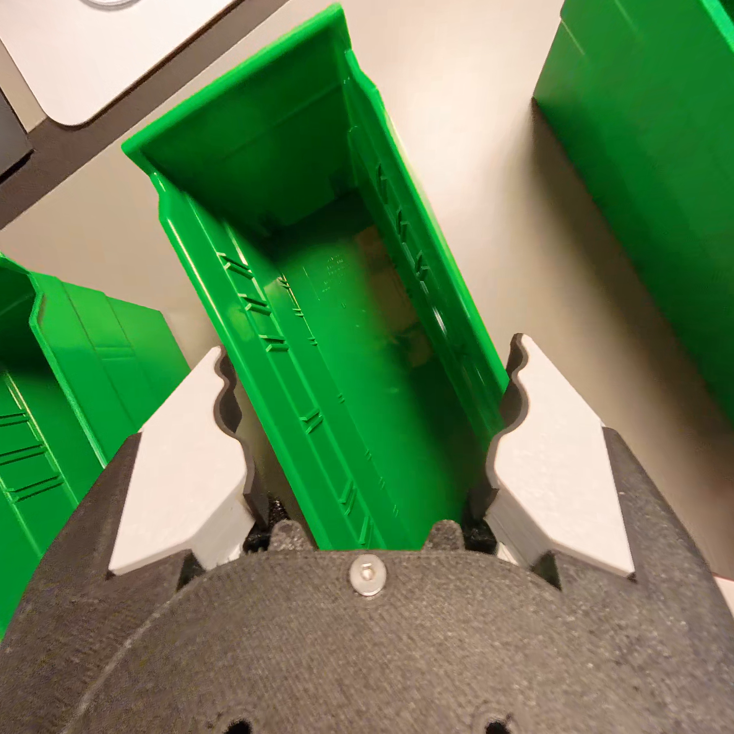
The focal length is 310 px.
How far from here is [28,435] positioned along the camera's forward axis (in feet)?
0.649

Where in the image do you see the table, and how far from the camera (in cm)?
[99,246], 24.4 cm

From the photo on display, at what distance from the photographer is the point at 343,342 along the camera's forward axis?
225mm

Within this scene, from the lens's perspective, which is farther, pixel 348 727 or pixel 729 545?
pixel 729 545

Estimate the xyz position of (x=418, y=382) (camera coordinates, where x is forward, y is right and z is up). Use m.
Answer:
(0.222, 0.037, -0.011)

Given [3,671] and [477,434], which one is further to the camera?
[477,434]

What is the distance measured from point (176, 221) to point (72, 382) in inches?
3.58

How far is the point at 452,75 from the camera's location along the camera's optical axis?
0.208 metres

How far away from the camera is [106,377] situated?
0.537ft

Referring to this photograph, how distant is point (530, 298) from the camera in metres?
0.212

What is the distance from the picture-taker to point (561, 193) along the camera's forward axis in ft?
0.675

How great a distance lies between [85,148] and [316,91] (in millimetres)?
228

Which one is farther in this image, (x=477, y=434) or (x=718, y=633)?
(x=477, y=434)

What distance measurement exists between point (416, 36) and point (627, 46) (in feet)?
0.453

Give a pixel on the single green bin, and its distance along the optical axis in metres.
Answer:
(317,278), 0.224 metres

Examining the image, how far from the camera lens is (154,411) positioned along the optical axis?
7.24 inches

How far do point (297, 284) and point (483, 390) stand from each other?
150mm

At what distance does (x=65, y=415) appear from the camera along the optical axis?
0.222 m

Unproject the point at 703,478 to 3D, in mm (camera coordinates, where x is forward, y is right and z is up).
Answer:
(207, 226, -75)
